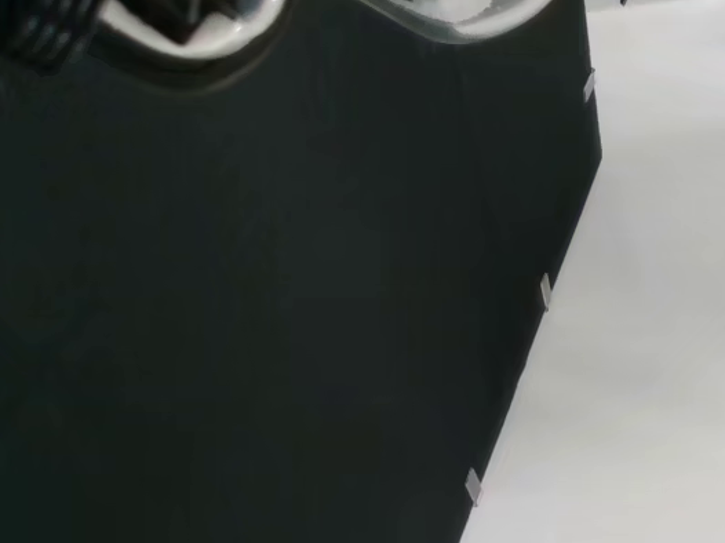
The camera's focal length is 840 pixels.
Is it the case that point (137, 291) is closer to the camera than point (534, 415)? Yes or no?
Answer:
yes
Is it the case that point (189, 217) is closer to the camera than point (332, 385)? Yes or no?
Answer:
yes
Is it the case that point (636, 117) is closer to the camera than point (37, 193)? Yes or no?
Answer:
no
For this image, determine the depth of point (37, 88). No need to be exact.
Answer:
336 millimetres
